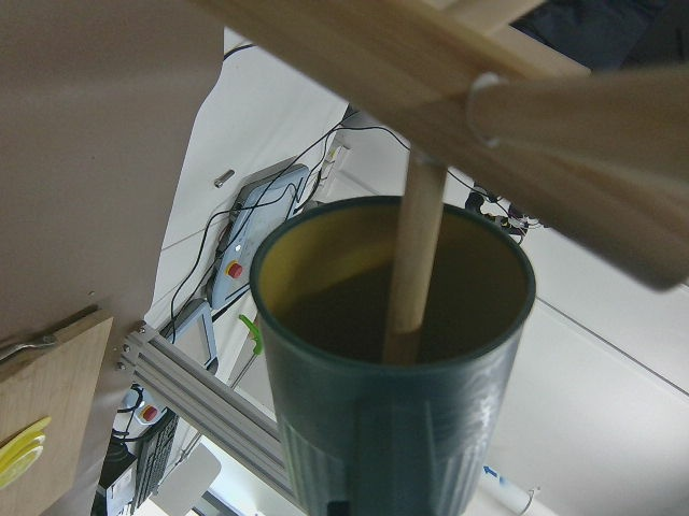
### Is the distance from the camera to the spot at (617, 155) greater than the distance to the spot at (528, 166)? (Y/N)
N

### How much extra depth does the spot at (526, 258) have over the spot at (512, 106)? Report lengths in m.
0.046 m

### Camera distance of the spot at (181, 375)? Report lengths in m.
0.570 m

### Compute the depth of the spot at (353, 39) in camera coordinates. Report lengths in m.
0.109 m

